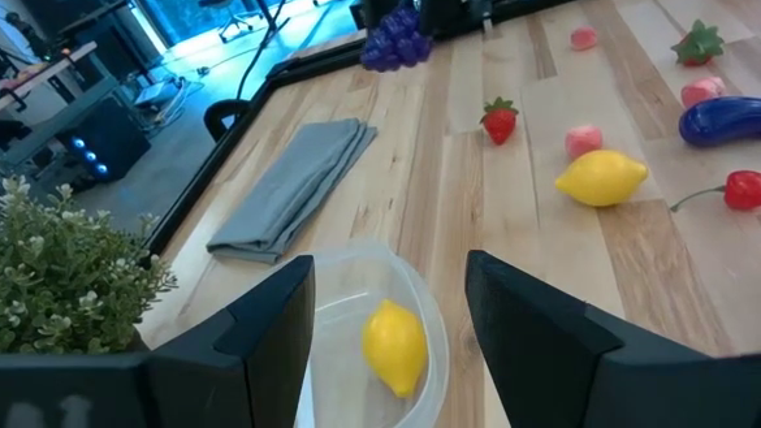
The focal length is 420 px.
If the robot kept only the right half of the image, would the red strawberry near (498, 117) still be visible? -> yes
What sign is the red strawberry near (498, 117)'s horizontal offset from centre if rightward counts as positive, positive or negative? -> positive
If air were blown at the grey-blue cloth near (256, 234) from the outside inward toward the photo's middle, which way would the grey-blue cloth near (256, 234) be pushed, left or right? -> right
